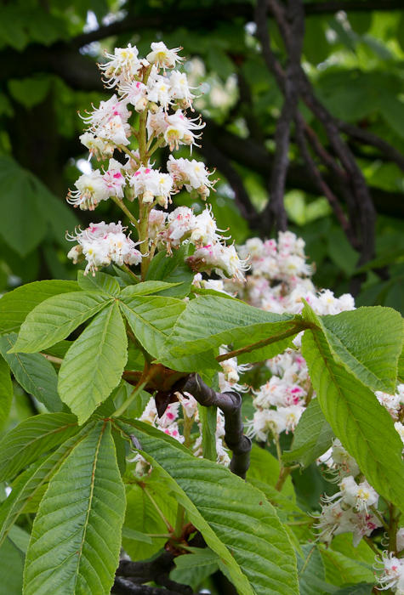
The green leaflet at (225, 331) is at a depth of 25.6 inches.
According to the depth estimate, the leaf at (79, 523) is 25.0 inches from the camera.
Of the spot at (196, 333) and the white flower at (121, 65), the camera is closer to the spot at (196, 333).
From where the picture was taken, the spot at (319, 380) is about 27.3 inches away.
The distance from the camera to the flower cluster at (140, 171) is 29.8 inches.
